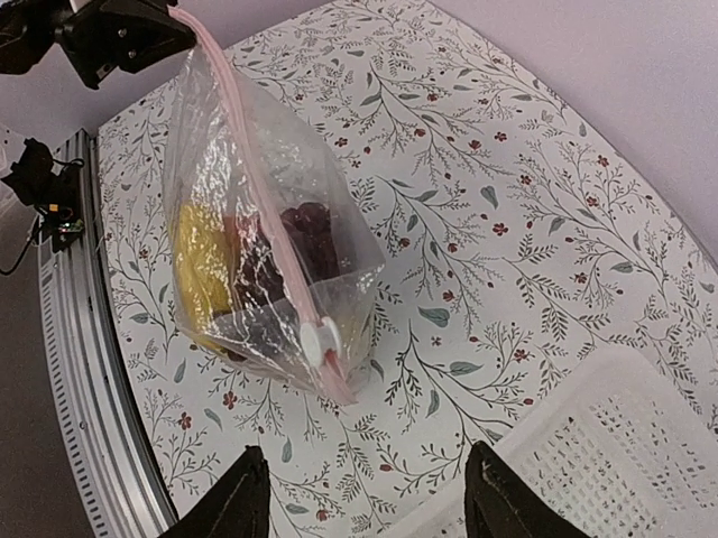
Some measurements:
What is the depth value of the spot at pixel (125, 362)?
About 412mm from the camera.
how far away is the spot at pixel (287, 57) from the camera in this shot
I'd estimate 600mm.
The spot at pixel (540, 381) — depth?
I'd estimate 338mm.
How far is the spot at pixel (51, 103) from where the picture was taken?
558mm from the camera.
